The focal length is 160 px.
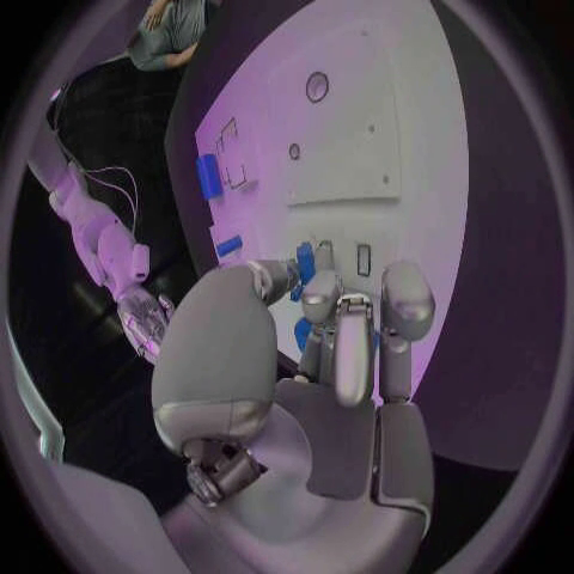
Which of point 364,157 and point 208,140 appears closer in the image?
point 364,157

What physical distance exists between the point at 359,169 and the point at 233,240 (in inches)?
7.38

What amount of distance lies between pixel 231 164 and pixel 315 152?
119mm

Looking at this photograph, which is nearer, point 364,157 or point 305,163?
point 364,157

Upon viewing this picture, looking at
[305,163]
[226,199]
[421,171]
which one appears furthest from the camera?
[226,199]

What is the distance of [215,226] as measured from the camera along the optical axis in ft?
0.94

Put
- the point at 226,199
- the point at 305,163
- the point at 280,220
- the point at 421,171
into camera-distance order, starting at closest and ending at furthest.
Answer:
1. the point at 421,171
2. the point at 305,163
3. the point at 280,220
4. the point at 226,199

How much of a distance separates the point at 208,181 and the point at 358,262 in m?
0.23

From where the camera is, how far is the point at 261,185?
7.11 inches

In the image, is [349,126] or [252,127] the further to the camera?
[252,127]

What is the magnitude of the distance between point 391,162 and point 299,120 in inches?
3.32

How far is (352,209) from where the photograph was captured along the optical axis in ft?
0.41

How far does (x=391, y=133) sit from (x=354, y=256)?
0.09m

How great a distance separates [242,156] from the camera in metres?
0.16

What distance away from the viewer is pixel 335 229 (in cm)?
13.8

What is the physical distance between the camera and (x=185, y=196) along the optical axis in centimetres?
36.6

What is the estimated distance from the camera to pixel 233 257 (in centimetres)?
27.9

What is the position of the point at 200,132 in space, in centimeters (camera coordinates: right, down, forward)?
(-16.5, -22.9, 22.1)

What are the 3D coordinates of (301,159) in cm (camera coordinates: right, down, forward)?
(1.1, -9.2, 13.0)

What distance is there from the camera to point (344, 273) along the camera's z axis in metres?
0.15

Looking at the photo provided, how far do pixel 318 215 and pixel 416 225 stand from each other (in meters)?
0.09

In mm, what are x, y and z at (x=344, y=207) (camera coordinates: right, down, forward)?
(48, -55, 129)

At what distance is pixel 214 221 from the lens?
288mm
